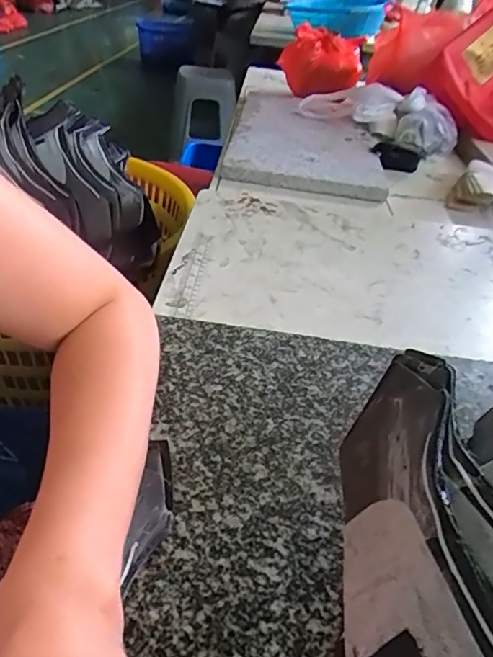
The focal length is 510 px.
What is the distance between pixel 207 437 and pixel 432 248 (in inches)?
18.90

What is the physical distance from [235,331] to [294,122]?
85.9 cm

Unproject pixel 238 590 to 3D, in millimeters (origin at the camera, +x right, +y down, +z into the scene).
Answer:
(-4, 153, 299)

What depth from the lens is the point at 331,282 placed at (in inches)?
24.26

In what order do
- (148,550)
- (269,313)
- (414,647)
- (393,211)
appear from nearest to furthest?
1. (414,647)
2. (148,550)
3. (269,313)
4. (393,211)

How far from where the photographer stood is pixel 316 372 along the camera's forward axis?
0.456 metres

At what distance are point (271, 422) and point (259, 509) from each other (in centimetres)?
7.9

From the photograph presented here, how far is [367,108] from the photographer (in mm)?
1268

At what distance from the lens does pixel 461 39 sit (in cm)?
153.6

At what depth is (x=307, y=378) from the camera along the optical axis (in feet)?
1.473

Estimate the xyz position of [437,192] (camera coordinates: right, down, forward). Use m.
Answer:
(0.387, -0.276, 1.042)

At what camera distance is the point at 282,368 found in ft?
1.495

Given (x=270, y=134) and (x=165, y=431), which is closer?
(x=165, y=431)

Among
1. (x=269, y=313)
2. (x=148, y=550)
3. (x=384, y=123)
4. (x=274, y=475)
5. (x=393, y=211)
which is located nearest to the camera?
(x=148, y=550)

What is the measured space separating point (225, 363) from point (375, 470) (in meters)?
0.211

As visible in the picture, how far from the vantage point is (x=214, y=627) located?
0.924ft

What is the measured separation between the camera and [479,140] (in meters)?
1.187

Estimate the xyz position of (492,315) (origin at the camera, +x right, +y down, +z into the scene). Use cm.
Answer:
(27.7, -1.5, 57.7)

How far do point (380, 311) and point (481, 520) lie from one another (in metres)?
0.393

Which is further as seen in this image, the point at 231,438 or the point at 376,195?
the point at 376,195

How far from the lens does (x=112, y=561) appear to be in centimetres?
25.0

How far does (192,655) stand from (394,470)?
0.145m
